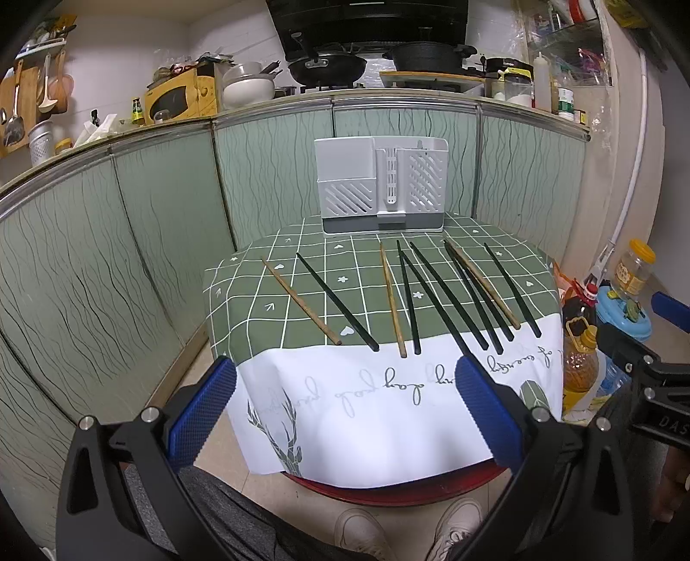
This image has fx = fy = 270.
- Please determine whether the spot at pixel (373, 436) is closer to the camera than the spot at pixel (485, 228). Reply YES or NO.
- YES
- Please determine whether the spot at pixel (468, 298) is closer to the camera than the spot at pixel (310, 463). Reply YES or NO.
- NO
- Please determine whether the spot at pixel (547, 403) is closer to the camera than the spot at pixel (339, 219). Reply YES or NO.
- YES
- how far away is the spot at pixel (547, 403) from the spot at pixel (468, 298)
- 17.7cm
